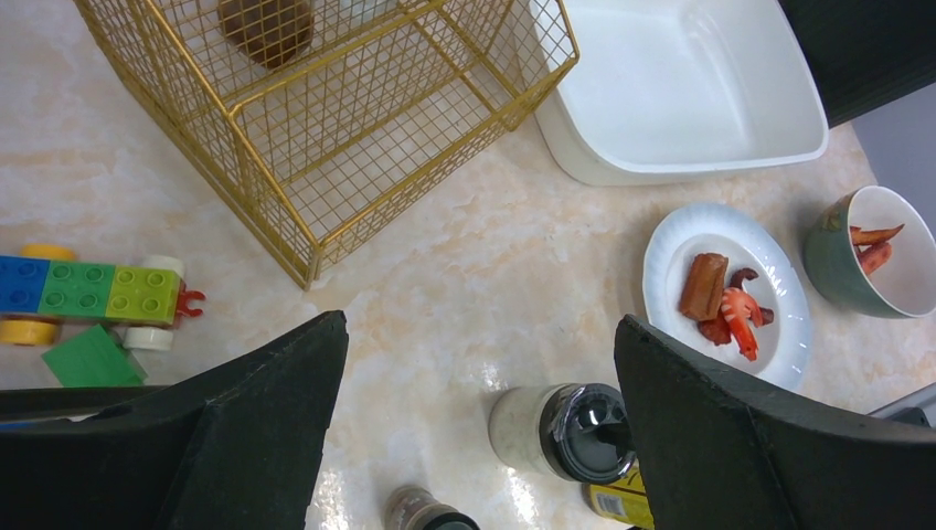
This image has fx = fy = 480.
State the distance between the gripper fingertips and the plate located at (706, 226).
[A] 151.4 cm
[B] 42.0 cm
[C] 79.7 cm
[D] 22.1 cm
[B] 42.0 cm
